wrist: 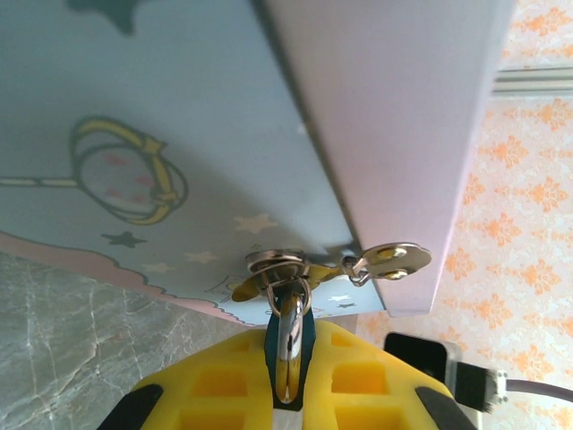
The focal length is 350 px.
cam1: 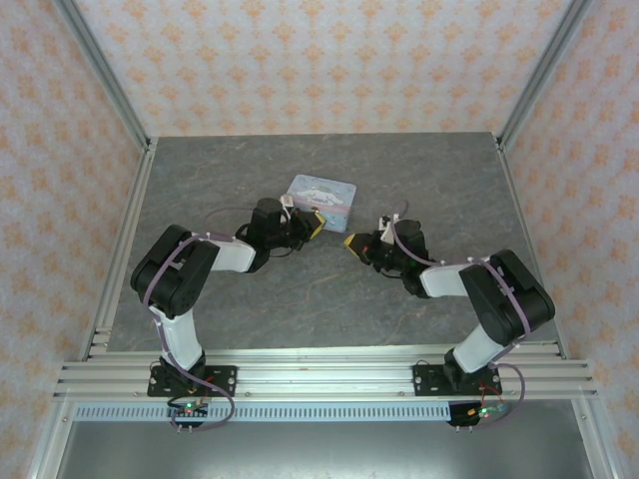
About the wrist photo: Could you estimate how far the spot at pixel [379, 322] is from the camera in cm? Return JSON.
{"answer_cm": 66.2}
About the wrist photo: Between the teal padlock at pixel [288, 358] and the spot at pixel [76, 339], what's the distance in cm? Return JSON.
{"answer_cm": 9.4}
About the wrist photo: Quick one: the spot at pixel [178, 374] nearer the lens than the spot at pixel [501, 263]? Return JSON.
{"answer": true}
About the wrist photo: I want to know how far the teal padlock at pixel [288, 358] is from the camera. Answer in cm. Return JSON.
{"answer_cm": 6.5}
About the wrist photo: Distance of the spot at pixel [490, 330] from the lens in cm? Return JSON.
{"answer_cm": 60.0}
